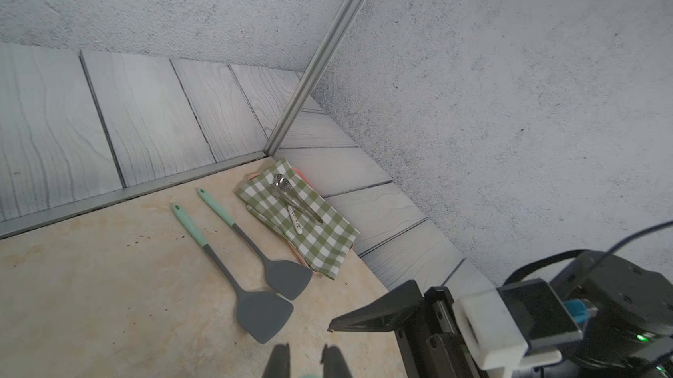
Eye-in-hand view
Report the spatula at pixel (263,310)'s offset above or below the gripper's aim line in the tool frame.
0.305 meters down.
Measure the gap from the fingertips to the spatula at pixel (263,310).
0.429 meters.
